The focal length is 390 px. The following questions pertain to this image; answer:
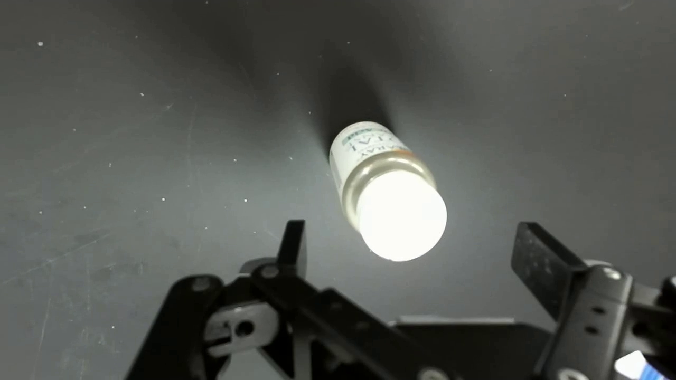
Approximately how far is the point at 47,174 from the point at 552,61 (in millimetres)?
352

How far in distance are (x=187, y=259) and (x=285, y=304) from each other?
0.221 metres

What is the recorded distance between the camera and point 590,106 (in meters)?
0.288

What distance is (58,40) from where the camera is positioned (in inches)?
9.01

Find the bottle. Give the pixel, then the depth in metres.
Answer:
(369, 144), 0.211 metres

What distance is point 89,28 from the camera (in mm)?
229

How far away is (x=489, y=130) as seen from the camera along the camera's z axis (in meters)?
0.284

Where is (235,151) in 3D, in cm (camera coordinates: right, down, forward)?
(-7.2, -2.8, 26.6)

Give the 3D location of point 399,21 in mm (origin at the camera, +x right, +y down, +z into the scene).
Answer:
(38, -109, 249)

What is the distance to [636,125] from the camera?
0.982 feet

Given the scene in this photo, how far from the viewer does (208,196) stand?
276 mm

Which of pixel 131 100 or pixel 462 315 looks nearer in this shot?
pixel 131 100

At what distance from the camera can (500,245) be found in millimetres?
324

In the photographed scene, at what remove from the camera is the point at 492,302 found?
1.138ft

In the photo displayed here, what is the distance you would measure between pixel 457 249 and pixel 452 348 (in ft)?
0.799

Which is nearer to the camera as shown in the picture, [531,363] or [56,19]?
[531,363]

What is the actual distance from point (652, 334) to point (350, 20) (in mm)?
217

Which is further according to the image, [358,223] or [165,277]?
[165,277]
